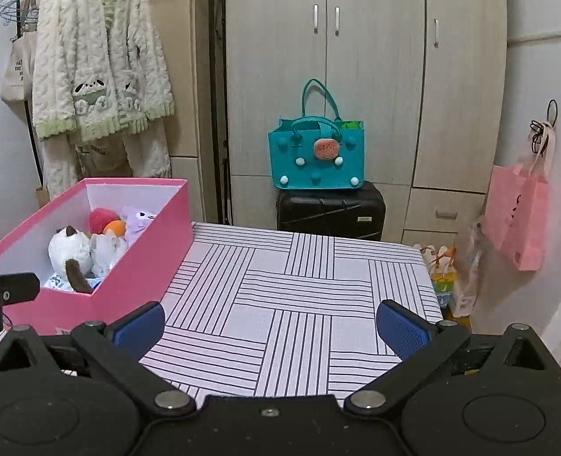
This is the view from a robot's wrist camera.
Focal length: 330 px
measured depth of pixel (256,259) (cm) = 48.4
pixel (14,104) to pixel (275,70) dist (cm) = 115.5
pixel (275,70) observed depth (cm) = 102.3
pixel (515,360) camera depth (cm) = 7.4
pixel (120,296) depth from viewpoint (cm) = 28.9
depth at pixel (14,104) (cm) = 103.6
pixel (442,8) z-depth (cm) = 84.3
